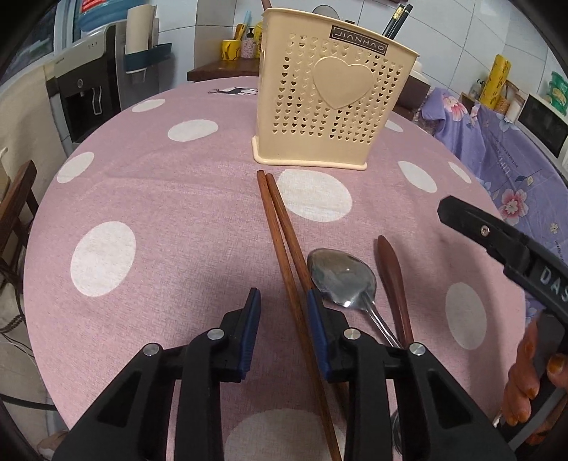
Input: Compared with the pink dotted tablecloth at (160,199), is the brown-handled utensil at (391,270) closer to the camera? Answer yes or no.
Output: Yes.
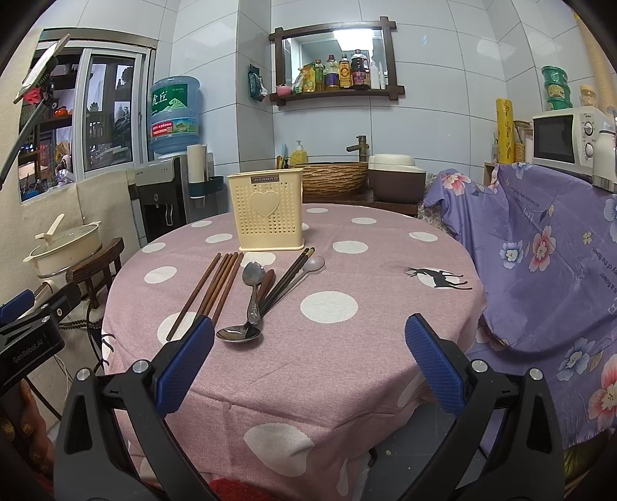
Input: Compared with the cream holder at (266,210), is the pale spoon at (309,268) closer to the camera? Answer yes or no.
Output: Yes.
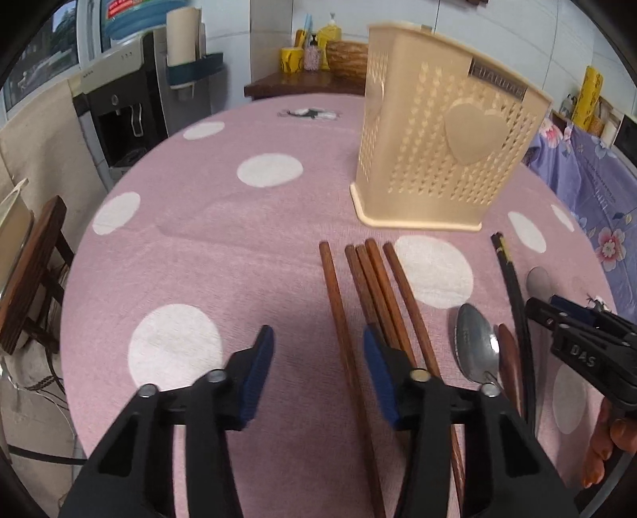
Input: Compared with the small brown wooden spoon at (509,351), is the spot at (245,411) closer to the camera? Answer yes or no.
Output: Yes.
